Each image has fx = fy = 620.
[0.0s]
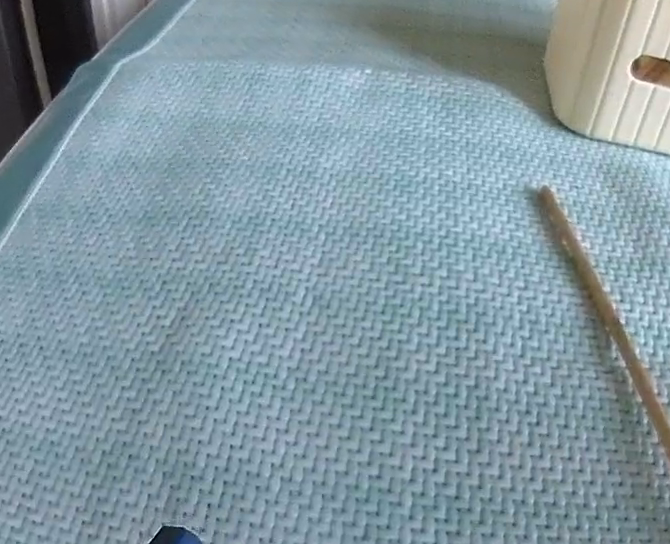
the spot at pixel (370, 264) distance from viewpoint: 29 cm
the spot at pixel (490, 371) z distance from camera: 24 cm
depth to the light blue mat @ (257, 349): 25 cm
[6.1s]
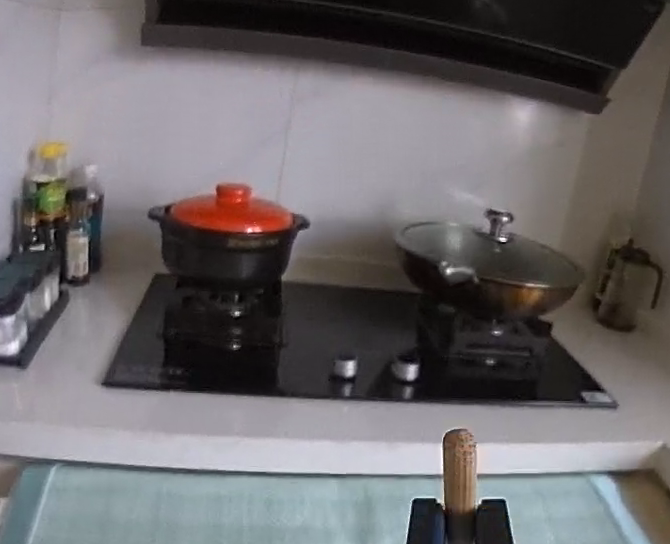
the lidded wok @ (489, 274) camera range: 89 cm
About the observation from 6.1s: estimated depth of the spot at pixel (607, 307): 125 cm
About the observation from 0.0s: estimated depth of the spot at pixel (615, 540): 19 cm
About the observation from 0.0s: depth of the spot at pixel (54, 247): 30 cm
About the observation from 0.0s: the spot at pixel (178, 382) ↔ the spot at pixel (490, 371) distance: 13 cm
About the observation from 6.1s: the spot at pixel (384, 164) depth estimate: 123 cm
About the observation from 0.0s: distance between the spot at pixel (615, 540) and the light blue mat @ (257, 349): 16 cm
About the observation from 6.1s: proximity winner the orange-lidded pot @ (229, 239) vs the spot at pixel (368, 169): The orange-lidded pot @ (229, 239)
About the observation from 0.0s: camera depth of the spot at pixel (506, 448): 22 cm
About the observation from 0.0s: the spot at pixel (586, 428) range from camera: 22 cm
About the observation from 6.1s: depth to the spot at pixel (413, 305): 119 cm
